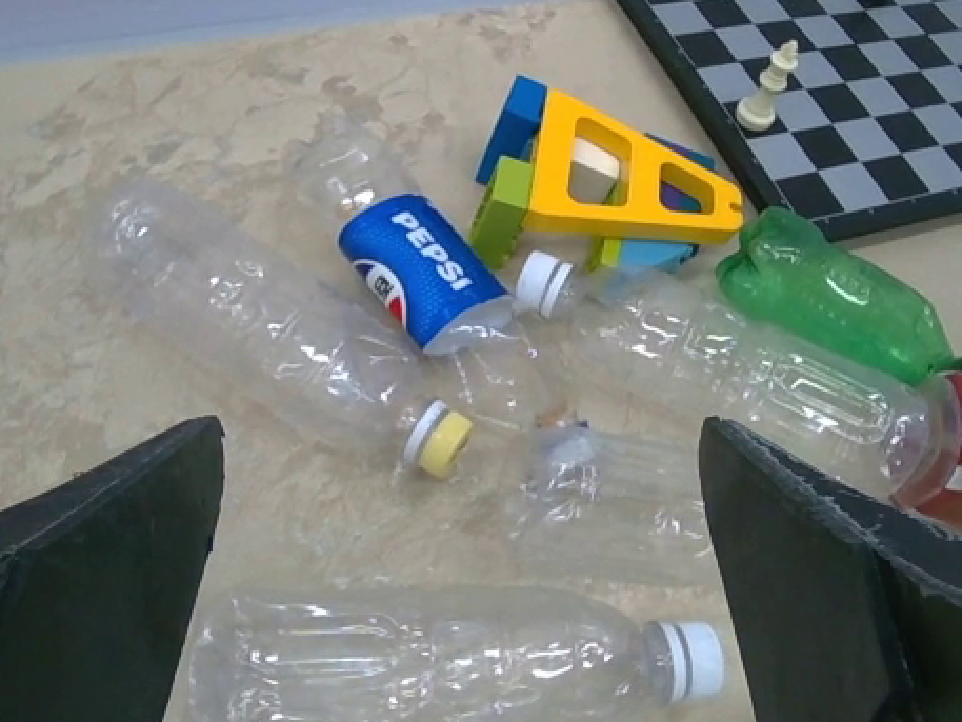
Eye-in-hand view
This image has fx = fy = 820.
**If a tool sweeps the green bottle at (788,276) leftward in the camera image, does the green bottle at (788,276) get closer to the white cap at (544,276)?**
yes

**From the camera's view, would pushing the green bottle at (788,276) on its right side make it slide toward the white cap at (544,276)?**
yes

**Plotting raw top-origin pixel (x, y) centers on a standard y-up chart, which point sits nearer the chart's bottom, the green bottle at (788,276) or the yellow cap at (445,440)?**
the green bottle

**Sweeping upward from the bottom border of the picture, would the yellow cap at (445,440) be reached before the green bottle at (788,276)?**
yes

